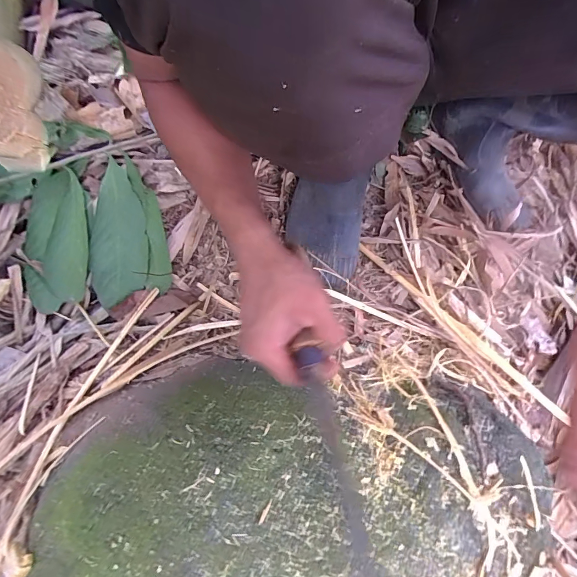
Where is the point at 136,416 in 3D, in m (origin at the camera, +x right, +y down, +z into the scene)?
(-0.165, 0.138, 0.408)

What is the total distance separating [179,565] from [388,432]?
0.221 m

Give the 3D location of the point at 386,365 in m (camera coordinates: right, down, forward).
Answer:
(0.114, 0.090, 0.441)

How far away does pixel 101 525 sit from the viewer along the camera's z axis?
33.4 cm

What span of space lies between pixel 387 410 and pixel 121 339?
33.7 cm

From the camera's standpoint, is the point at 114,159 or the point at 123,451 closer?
the point at 123,451

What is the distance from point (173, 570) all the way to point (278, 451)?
123 mm

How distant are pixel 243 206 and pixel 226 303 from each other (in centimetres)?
21.2

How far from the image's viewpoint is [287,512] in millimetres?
331

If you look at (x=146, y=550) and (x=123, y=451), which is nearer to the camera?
(x=146, y=550)

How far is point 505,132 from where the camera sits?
1.744 ft

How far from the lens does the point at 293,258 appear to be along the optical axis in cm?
31.5

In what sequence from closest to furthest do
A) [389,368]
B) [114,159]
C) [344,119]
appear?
[344,119] < [389,368] < [114,159]

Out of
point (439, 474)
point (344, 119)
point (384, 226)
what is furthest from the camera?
point (384, 226)

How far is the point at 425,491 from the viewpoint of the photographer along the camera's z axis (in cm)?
34.5

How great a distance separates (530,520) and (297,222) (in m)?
0.431

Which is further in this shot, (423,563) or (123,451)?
(123,451)

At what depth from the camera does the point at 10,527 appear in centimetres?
39.0

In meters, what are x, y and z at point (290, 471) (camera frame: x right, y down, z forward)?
(0.002, 0.169, 0.349)

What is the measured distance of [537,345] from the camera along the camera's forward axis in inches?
23.46

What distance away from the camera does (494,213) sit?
0.559 m

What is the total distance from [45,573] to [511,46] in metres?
0.707

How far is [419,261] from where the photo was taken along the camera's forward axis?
21.01 inches
